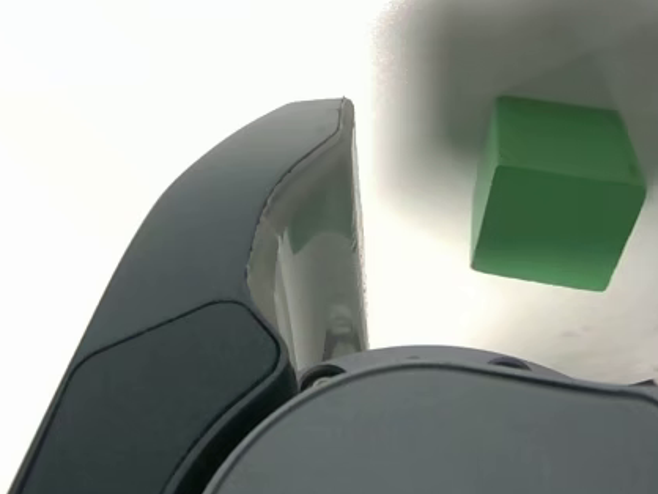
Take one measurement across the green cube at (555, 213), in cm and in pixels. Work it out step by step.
Actual size ≈ 5.6 cm
Opposite edges: (544, 284), (574, 104)
Size in the image = √((574 - 544)² + (284 - 104)²) = 182 px
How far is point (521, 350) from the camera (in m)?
0.258
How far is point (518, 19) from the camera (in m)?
0.180
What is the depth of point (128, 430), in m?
0.063
